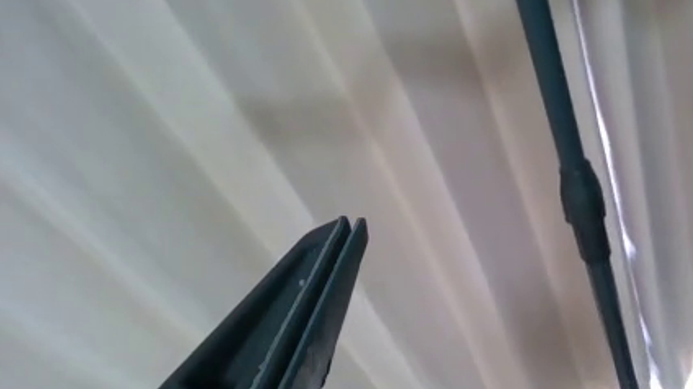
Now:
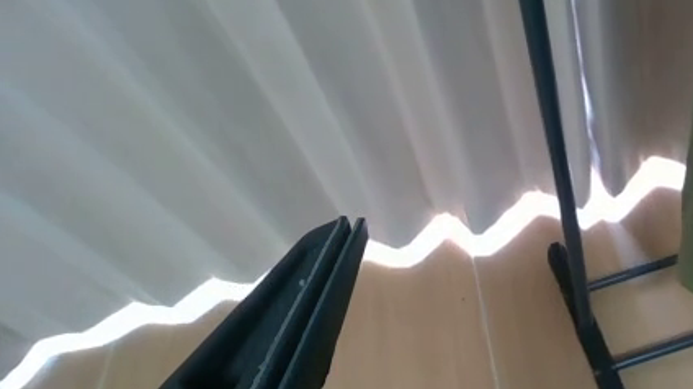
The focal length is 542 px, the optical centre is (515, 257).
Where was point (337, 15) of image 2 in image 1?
[419, 299]
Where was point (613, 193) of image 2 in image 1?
out of view
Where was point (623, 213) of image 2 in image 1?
out of view
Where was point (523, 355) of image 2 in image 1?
out of view
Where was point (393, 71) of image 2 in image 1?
[465, 328]
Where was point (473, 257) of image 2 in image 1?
out of view
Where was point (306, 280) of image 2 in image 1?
on the gripper
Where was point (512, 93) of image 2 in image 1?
[573, 329]
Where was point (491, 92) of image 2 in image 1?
[553, 330]
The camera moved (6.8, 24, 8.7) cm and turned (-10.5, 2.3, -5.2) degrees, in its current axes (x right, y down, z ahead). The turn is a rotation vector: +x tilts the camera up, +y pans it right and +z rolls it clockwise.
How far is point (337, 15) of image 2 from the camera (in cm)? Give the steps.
Same point in image 1: (419, 299)
Lens distortion: small
Corrected for the turn = (419, 299) rotated by (10.5, -2.3, 5.2) degrees = (397, 189)
Shift in y = 189 − 15 = 174 px
Pixels from centre = 189 − 257 = -68 px
Depth = (focal length × move down − pixels from centre × move ahead) / shift = (542 × 24 − (-68) × 8.7) / 174 = (13008 − (-591.6)) / 174 = 13599.6 / 174 = 78.2 cm
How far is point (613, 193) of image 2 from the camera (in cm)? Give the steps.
Same point in image 1: out of view, so can't triangulate
Depth ≈ 110.0 cm
